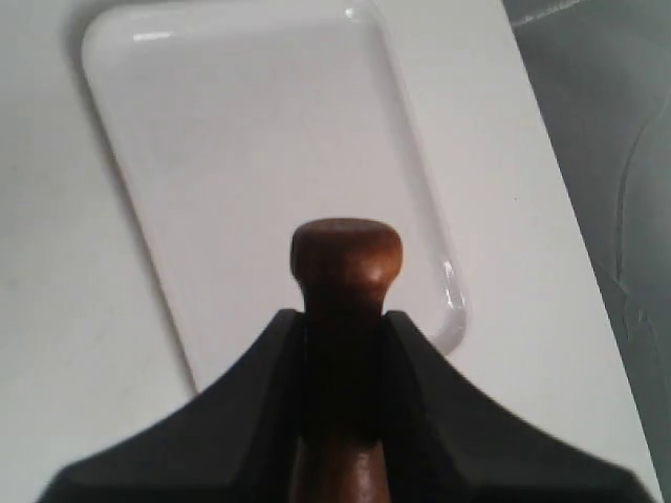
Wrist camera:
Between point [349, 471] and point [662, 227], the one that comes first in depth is point [349, 471].
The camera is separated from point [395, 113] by 0.371 meters.
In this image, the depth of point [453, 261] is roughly 0.385 meters.
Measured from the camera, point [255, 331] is 0.299 meters away.
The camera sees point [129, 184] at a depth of 0.267 meters.
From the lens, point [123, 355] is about 0.259 meters away.
